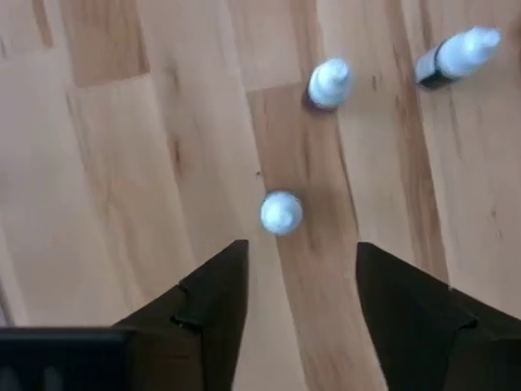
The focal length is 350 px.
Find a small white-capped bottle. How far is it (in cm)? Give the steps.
Location: (280, 210)
Edge pixels: (281, 191), (281, 235)
Size in the image = 235 - 191 = 44 px
True size ~ 1.9 cm
Depth = focal length * true size / size in the image = 350 * 1.9 / 44 = 15.1 cm
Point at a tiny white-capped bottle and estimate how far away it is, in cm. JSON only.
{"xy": [461, 54], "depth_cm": 14.5}
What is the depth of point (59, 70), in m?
0.172
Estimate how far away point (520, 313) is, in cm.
19.5
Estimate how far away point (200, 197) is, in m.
0.180
